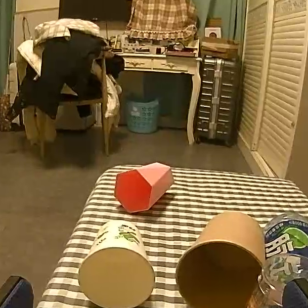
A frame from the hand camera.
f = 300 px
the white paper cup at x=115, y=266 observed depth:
25 cm.
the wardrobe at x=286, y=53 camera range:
152 cm.
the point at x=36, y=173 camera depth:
177 cm.
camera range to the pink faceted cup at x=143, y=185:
43 cm.
